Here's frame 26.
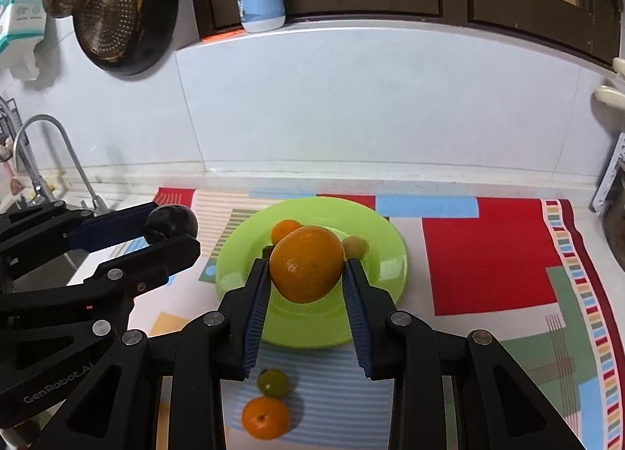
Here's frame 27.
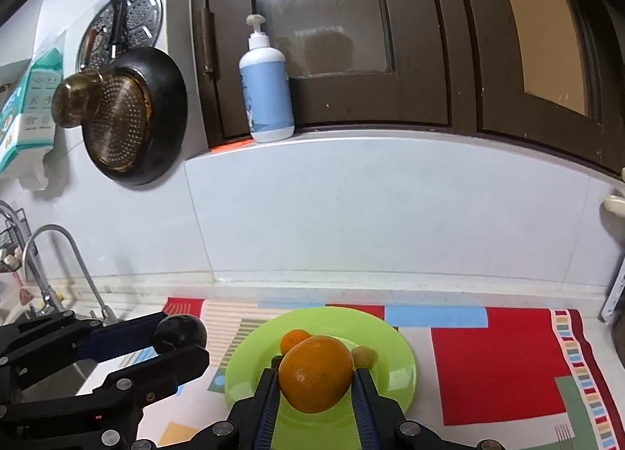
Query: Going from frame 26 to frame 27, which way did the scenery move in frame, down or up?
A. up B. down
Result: B
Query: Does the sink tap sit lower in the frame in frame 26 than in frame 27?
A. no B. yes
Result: A
